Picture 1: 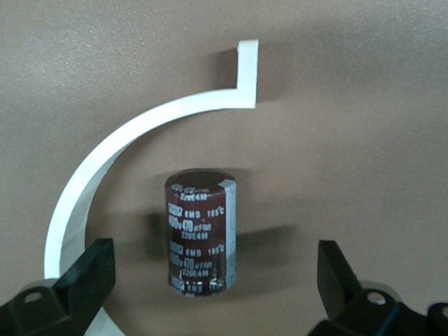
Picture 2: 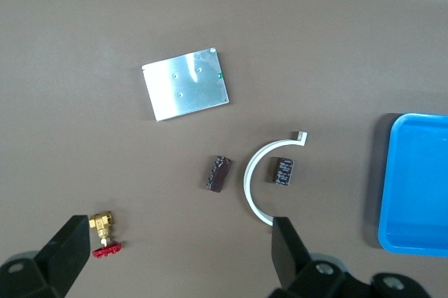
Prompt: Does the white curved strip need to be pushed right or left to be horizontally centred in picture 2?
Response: left

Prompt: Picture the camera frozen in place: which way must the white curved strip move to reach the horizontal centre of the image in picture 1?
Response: right

